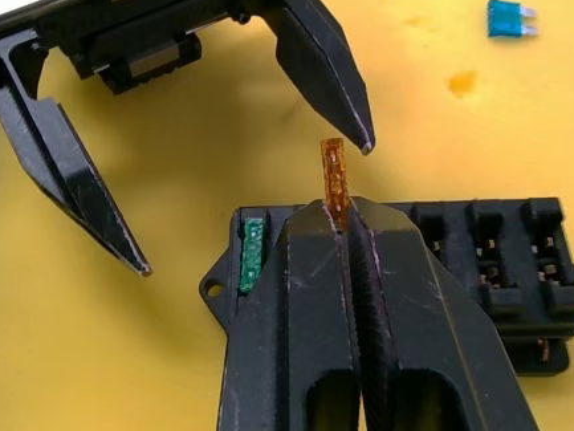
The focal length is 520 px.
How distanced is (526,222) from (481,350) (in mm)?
84

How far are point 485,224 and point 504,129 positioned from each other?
0.198 feet

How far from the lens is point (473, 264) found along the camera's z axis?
5.33 inches

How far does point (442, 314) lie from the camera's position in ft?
0.217

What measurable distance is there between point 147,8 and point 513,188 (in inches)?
5.24

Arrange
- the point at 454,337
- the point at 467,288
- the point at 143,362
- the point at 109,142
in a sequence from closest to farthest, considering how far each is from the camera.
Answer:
the point at 454,337
the point at 467,288
the point at 143,362
the point at 109,142

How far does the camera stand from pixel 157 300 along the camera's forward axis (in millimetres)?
167

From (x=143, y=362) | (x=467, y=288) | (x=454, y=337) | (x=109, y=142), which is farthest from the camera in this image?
(x=109, y=142)

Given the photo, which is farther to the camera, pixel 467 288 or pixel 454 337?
pixel 467 288

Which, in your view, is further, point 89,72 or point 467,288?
point 89,72

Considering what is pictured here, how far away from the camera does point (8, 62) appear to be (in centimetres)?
13.9

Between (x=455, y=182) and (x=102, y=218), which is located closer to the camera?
(x=102, y=218)

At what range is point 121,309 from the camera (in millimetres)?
167

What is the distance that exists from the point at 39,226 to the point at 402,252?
5.86 inches

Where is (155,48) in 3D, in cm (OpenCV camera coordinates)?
(-4.5, -5.8, 17.6)

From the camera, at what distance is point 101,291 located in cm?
17.0

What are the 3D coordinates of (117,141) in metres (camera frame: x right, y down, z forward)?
(-0.063, -0.028, 0.192)

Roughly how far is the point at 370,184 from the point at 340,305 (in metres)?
0.116

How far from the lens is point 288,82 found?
0.646 ft

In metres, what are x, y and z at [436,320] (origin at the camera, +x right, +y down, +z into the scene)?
(0.019, 0.013, 0.065)

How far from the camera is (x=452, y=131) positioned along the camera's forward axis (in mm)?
183

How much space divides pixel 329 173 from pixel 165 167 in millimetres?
93

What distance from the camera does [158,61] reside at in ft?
0.589
